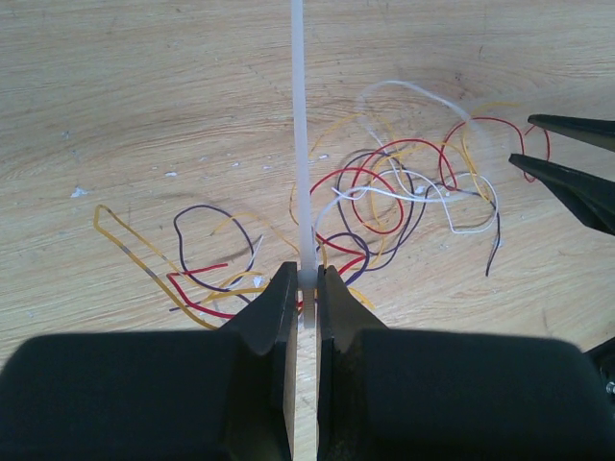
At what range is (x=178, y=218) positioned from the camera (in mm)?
300

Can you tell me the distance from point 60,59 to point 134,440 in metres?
0.327

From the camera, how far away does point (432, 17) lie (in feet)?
1.242

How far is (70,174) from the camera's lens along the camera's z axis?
274mm

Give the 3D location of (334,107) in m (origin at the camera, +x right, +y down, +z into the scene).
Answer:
(0.025, -0.114, 0.344)

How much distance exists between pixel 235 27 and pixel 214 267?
0.201 metres

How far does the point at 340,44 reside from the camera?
0.345 meters

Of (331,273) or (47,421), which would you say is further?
(331,273)

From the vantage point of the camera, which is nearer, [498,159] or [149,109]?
[149,109]

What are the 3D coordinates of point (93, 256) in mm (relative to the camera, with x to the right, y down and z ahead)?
(-160, 19, 280)

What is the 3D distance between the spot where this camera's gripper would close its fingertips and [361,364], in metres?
0.109

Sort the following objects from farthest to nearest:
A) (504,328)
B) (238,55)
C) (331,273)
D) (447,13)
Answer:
(504,328)
(447,13)
(238,55)
(331,273)

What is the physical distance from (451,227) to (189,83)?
283 mm

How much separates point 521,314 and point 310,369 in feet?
0.836

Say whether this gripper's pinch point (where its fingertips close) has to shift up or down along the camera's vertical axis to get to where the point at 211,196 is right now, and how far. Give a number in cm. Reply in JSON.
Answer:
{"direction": "up", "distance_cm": 4.7}

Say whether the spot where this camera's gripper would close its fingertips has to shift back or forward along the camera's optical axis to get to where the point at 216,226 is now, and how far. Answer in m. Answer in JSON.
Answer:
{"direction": "forward", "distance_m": 0.160}

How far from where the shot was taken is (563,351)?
33 mm

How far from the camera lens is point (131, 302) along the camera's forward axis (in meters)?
0.288

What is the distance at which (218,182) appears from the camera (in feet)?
1.016

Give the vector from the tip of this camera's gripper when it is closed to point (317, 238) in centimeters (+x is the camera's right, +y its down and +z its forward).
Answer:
(1.5, -1.2, 19.0)

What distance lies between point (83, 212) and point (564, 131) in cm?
33.9

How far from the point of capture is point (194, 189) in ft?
0.995

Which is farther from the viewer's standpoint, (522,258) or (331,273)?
(522,258)

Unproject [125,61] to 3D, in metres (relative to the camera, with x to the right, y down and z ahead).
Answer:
(-0.140, -0.130, 0.285)

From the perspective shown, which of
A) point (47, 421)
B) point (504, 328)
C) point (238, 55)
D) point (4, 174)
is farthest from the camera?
point (504, 328)

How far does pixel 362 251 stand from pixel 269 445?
0.287m

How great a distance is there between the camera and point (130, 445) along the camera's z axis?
0.029m
